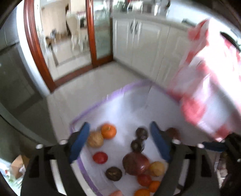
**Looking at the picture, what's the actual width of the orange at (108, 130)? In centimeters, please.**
4.2 cm.

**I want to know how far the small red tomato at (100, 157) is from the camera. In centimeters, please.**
18.8 cm.

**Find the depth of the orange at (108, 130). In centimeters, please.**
23.3 cm.

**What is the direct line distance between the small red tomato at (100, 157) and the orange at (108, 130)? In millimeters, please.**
75 mm.

